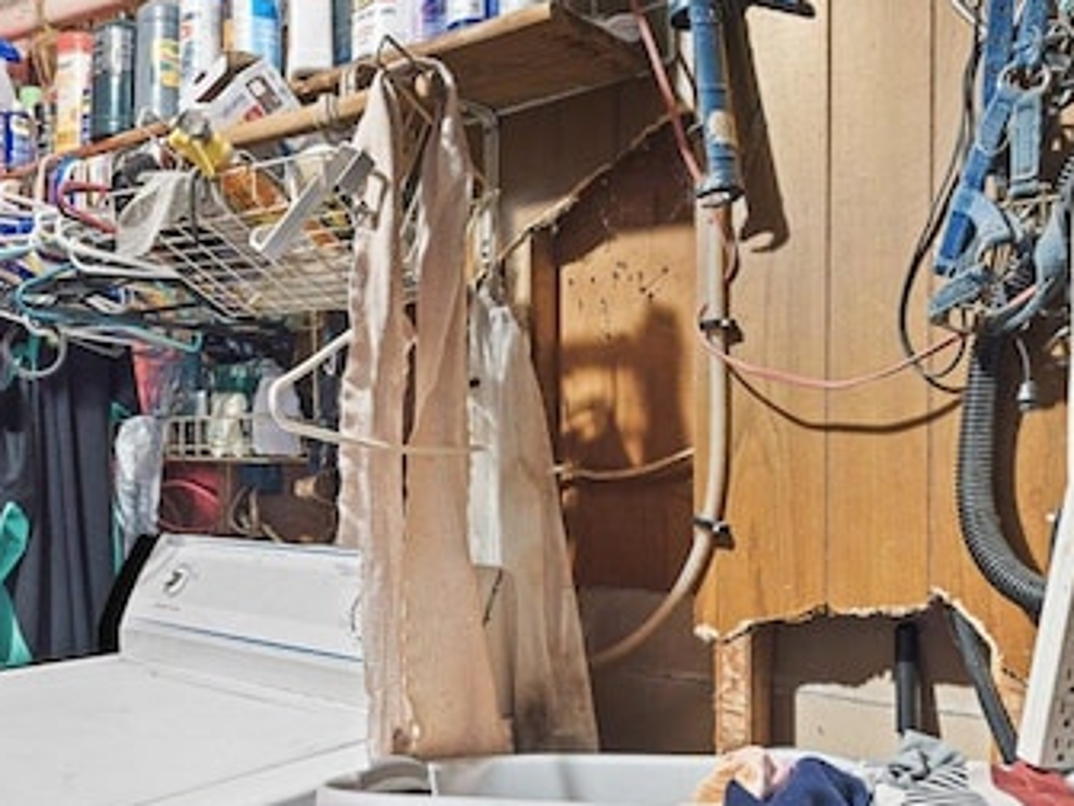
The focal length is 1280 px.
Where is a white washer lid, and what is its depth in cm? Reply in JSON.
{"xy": [30, 785], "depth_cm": 128.0}
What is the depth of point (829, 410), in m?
1.495
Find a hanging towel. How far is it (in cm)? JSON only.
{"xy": [417, 433], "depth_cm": 137.1}
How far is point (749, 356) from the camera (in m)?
1.551
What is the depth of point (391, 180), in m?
1.342
